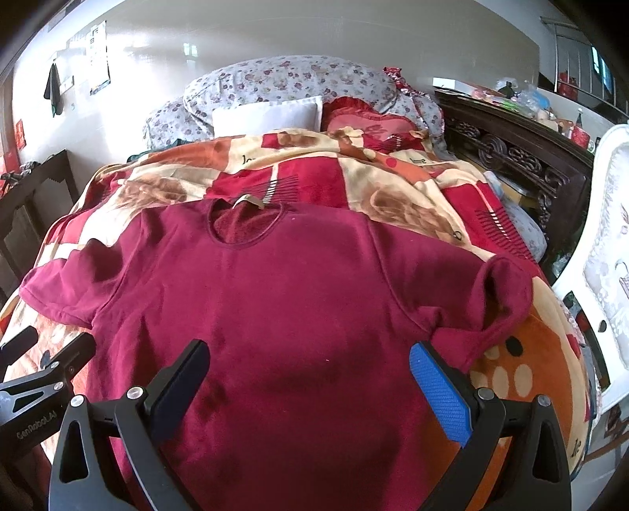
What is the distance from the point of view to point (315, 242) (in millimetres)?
253

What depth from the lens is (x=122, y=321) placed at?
8.07 inches

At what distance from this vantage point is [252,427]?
14.5 cm

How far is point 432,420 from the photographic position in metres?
0.150

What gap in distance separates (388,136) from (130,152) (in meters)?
1.402

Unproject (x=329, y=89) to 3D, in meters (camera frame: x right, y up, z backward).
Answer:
(0.073, 0.692, -0.730)

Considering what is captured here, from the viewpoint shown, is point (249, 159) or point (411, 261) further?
point (249, 159)

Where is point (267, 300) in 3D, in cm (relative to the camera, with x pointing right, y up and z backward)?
(-3.9, -2.7, -21.7)

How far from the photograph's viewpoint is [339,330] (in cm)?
19.6

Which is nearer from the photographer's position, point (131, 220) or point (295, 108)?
point (131, 220)

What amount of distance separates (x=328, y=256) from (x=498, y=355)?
0.224 m

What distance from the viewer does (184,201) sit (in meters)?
0.375

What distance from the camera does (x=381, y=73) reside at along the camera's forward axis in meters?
0.727

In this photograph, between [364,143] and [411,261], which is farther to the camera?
[364,143]

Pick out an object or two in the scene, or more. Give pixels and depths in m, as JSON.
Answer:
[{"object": "blanket", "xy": [354, 185], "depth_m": 0.406}, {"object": "red shirt", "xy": [275, 299], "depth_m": 0.217}]

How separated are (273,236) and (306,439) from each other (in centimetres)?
19.8

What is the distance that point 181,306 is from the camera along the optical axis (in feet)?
0.724

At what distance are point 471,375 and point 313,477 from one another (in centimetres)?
16.8
